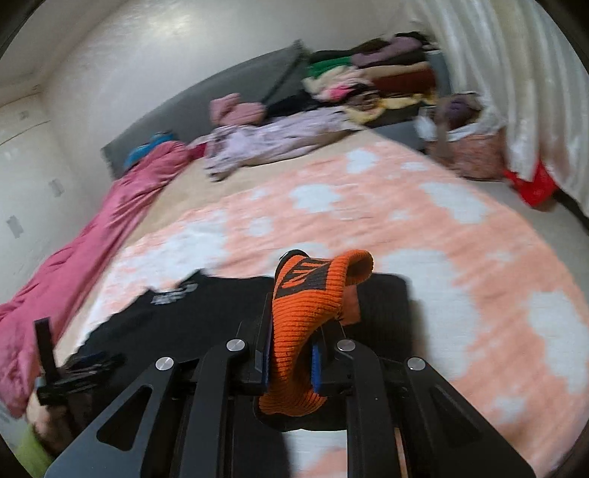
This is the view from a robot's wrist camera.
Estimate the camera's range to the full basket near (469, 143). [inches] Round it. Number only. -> 35
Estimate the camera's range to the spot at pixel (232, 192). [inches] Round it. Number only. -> 27
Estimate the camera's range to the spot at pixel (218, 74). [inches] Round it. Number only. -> 62
